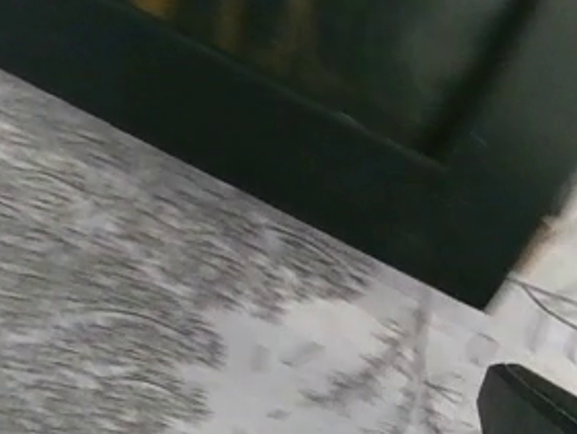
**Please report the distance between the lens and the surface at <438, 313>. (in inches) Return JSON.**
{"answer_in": 7.4}

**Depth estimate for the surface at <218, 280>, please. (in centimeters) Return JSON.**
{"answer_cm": 19.5}

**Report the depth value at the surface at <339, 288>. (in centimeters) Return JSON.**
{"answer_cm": 19.1}

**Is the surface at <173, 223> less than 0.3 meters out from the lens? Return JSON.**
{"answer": true}

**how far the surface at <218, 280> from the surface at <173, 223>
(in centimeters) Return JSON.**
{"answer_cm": 1.6}

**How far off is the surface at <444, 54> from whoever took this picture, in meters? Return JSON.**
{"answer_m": 0.172}

